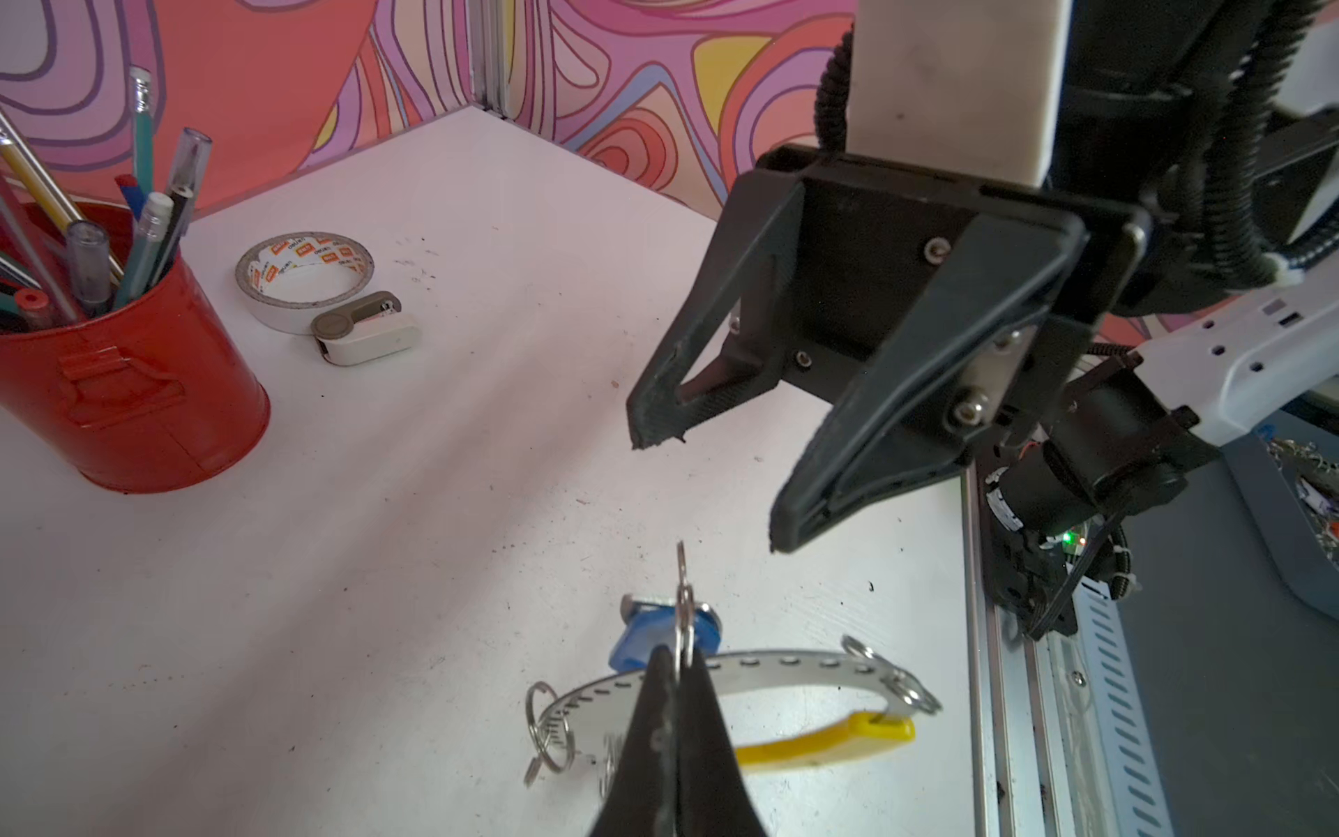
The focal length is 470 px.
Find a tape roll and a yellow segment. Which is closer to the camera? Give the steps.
Tape roll: at (304, 271), depth ≈ 40.0 cm
Yellow segment: at (722, 56), depth ≈ 56.5 cm
Depths: 40.0 < 56.5
Closer: tape roll
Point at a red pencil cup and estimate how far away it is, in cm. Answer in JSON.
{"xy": [137, 390], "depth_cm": 23.0}
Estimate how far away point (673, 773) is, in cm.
6.4
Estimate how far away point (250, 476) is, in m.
0.29
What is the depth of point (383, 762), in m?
0.23
